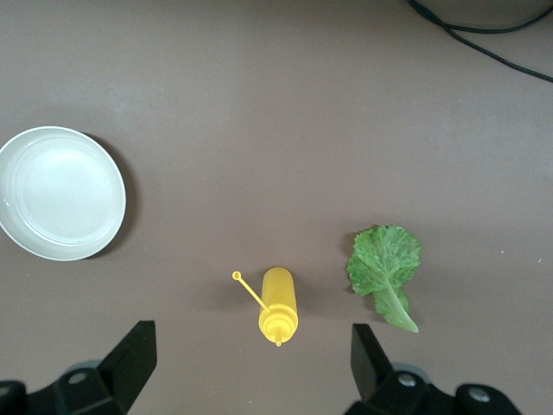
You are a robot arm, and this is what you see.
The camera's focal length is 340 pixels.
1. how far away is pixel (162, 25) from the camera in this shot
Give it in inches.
About 18.6 in.
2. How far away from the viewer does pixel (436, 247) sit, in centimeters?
Pixel (436, 247) sits about 53.1 cm away.
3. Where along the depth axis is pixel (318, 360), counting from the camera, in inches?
Its depth is about 22.1 in.
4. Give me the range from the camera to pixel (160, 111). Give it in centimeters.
Its depth is about 49.2 cm.
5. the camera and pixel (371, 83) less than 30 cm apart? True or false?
false
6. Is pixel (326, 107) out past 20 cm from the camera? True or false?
true
